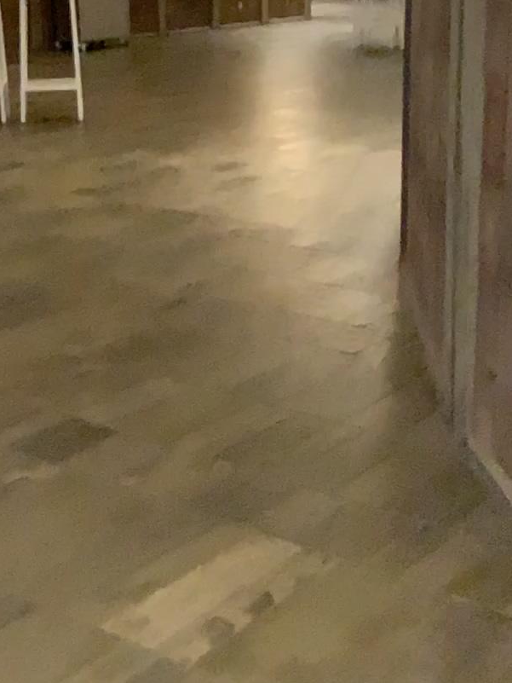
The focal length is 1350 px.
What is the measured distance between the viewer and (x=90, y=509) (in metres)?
3.60

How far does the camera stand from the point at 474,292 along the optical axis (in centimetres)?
390

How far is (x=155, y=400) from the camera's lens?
4.35 meters

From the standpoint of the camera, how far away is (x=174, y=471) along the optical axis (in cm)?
384

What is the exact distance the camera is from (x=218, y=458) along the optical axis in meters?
3.93

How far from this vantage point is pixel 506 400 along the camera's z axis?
11.9 feet

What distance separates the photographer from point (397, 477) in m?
3.83
